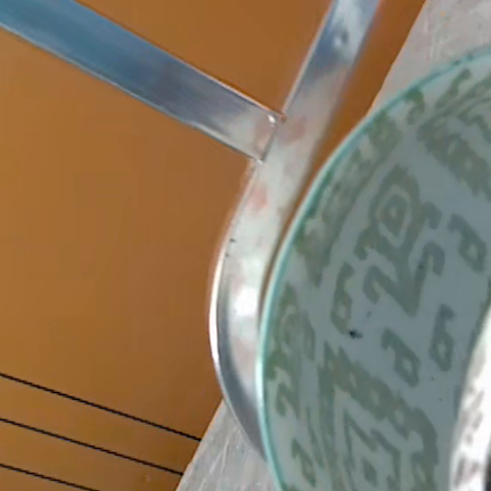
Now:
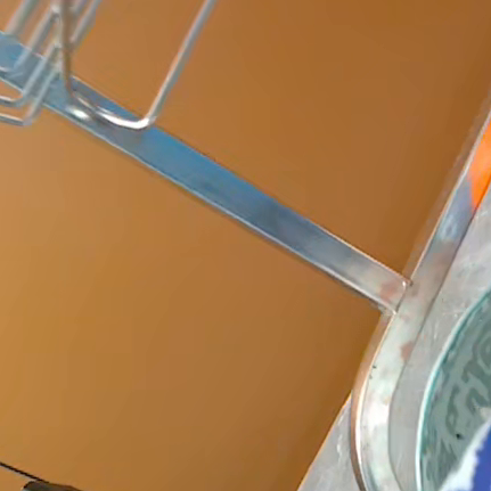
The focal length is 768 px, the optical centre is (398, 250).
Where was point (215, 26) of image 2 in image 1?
out of view
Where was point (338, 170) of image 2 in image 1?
out of view
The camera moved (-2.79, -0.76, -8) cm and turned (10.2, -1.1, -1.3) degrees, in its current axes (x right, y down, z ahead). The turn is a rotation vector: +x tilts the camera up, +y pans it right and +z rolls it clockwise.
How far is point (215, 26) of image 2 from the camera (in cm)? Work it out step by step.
In image 1: out of view, so can't triangulate
Depth by eye ~ 64.4 cm
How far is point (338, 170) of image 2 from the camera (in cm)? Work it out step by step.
In image 1: out of view, so can't triangulate
Depth by eye ~ 69.3 cm
